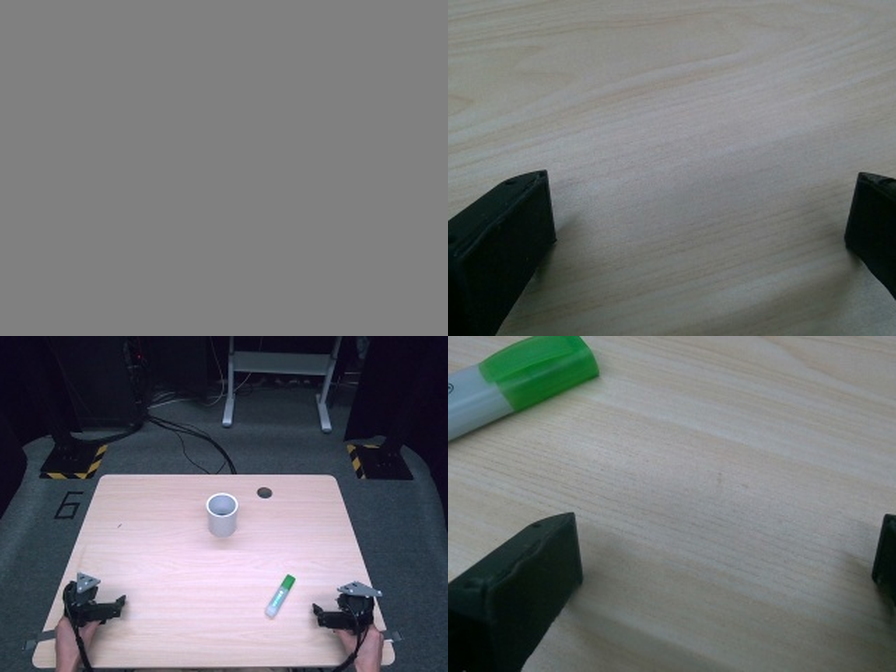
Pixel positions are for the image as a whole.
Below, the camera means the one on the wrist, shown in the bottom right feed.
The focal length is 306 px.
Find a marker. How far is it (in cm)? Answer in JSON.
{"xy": [495, 389], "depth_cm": 11.7}
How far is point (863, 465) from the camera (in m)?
0.116
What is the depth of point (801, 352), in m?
0.145
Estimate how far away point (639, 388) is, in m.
0.134
